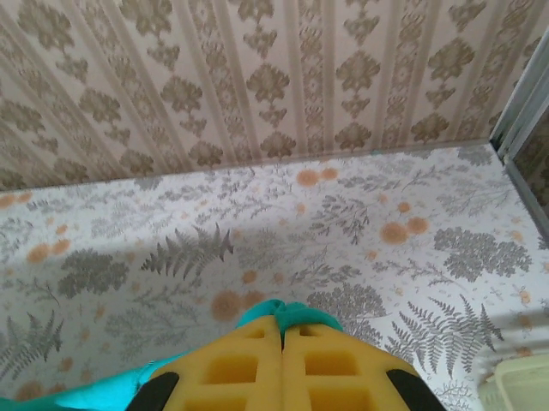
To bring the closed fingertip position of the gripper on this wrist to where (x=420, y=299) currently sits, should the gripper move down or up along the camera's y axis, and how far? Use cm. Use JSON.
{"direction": "down", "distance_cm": 9.6}

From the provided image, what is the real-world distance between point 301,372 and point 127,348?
0.496 m

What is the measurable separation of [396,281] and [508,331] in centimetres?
14.7

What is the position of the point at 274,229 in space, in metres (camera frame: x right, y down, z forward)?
(-0.005, 0.041, 0.559)

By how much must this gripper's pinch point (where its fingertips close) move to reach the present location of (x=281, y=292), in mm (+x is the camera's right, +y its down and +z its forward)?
(6, 93, 402)

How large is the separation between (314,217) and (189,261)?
218mm

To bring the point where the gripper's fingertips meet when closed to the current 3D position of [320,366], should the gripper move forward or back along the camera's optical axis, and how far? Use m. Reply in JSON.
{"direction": "back", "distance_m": 0.021}

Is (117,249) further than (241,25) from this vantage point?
Yes

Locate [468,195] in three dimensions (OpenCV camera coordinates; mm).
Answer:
(317, -16, 550)

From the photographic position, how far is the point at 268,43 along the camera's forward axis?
1.563ft

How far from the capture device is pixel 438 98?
0.564 m

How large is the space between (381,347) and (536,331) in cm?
19.7

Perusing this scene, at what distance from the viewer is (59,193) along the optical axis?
0.668 metres

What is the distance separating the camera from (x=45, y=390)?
0.455 meters

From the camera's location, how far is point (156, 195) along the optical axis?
633mm

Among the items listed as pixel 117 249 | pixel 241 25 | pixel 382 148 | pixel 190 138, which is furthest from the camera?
pixel 382 148

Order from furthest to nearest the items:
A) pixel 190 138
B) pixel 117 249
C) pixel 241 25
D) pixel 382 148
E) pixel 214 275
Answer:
pixel 382 148 → pixel 190 138 → pixel 117 249 → pixel 214 275 → pixel 241 25

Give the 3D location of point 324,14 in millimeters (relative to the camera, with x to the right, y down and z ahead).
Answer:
(64, -257, 448)

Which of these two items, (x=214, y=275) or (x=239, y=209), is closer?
(x=214, y=275)

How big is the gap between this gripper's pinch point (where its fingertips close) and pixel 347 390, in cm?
3.7

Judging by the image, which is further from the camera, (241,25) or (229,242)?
(229,242)

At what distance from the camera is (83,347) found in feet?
1.585

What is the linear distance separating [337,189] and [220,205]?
20.9 centimetres

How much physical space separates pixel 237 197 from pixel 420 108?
1.178 ft

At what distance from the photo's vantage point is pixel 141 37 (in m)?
0.463

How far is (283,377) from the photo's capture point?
0.062m

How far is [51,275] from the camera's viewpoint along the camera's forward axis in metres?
0.560
